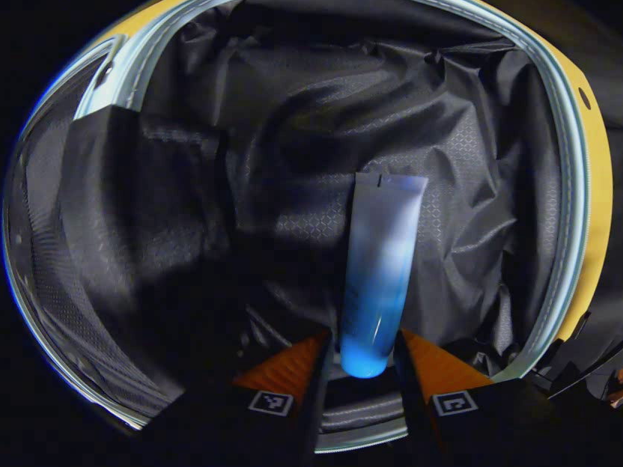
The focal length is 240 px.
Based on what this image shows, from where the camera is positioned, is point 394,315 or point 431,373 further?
point 394,315

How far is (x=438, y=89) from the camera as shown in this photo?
0.114 metres

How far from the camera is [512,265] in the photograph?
0.136 meters

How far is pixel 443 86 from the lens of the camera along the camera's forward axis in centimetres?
11.3

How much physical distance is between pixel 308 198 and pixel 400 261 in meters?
0.059

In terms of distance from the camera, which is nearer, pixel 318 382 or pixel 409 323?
pixel 318 382

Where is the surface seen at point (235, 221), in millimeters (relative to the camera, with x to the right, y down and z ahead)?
(-42, -7, 126)

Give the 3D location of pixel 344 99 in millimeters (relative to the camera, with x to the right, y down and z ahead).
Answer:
(14, -86, 114)

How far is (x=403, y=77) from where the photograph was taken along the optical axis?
0.112 metres

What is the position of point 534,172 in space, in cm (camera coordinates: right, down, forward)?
(14.4, -4.9, 10.0)

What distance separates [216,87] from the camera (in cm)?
9.9

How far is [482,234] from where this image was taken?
0.452 ft

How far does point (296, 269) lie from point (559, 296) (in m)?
0.192

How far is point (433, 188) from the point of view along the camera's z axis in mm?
126

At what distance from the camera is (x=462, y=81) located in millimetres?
112

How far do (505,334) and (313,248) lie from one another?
192mm

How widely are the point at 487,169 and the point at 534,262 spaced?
89mm

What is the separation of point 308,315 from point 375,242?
7.0 cm

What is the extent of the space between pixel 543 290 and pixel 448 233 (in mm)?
102

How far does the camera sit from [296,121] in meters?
0.116

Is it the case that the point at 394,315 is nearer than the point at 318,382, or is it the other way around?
the point at 318,382
